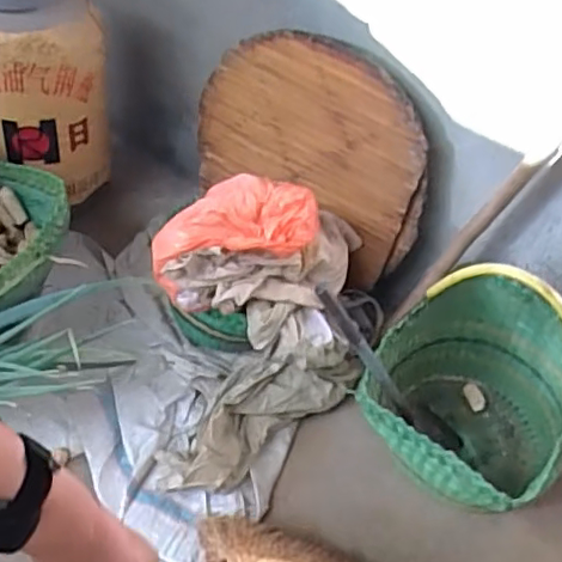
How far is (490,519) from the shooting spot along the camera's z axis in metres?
1.351

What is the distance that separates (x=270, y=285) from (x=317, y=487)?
1.339ft

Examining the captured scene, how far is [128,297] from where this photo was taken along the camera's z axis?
151.4 centimetres

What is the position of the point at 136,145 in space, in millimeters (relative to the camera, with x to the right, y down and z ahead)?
(-380, -358, 1794)

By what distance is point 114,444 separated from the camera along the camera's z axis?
131.4 cm

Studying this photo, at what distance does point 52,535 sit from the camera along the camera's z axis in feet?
1.314

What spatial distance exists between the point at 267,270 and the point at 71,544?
84.5 cm

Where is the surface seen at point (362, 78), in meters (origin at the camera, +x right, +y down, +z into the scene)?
(0.150, -0.372, 1.270)

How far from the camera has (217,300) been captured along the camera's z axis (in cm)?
124.4

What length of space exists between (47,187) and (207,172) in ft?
1.219

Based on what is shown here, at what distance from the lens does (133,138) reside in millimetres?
1780

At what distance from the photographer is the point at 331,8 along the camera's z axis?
124.8 centimetres

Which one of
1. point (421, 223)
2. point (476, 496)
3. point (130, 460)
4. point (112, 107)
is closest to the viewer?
point (476, 496)

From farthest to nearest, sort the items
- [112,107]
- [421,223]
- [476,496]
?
[112,107], [421,223], [476,496]

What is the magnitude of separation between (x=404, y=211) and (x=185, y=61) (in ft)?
2.147

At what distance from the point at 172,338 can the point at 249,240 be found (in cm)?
36.8

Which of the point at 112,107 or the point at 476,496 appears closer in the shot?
the point at 476,496

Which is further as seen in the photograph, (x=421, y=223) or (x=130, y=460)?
(x=421, y=223)

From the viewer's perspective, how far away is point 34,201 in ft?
4.683

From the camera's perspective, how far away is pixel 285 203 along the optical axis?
47.11 inches

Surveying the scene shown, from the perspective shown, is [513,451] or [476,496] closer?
[476,496]

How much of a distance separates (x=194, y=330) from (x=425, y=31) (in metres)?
0.760

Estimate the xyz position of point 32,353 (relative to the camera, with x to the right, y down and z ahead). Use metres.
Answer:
(-0.413, 0.121, 1.138)
